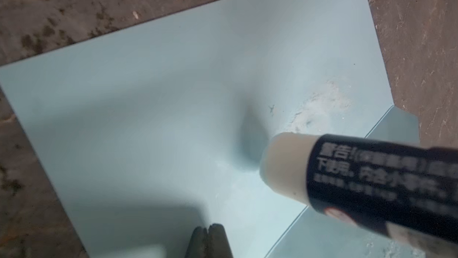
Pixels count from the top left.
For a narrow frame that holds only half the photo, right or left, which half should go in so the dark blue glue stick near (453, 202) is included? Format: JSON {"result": "right"}
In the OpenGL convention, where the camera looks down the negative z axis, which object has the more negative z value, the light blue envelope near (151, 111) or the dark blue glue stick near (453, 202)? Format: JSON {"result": "the light blue envelope"}
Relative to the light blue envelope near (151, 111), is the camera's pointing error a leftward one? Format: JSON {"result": "no"}
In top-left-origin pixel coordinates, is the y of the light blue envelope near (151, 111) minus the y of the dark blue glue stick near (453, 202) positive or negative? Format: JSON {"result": "negative"}
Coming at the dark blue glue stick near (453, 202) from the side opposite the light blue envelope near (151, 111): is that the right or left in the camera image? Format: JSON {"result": "right"}
